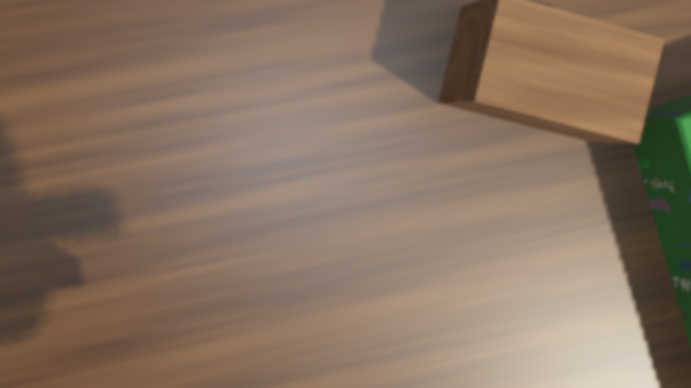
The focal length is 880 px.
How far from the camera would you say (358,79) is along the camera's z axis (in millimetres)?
221

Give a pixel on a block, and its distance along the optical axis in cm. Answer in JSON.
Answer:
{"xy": [550, 69], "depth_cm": 20.8}

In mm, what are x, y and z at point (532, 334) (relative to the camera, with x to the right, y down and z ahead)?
(50, 37, 238)

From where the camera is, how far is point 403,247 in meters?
0.23

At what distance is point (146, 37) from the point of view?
207mm

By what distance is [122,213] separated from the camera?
208 mm

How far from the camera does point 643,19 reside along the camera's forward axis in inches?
9.42

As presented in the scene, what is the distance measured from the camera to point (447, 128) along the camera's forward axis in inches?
8.97

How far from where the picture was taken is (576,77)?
0.21 meters

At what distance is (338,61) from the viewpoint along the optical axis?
21.9 centimetres

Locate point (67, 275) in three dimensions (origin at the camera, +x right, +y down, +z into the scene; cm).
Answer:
(-6.6, 2.0, 20.6)
